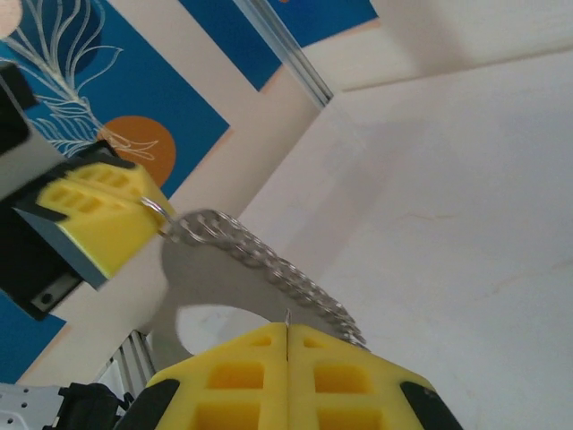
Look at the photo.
**What's the distance to pixel column 402, row 216 from the camera position?
[A] 86 centimeters
[B] 26 centimeters
[C] 157 centimeters
[D] 47 centimeters**
D

**How much is the distance from pixel column 64, row 251 to pixel column 487, row 47?
[A] 100 centimeters
[B] 63 centimeters
[C] 158 centimeters**
B

**Which is the far one, pixel column 487, row 47 or pixel column 346, row 290?
[A] pixel column 487, row 47
[B] pixel column 346, row 290**
A

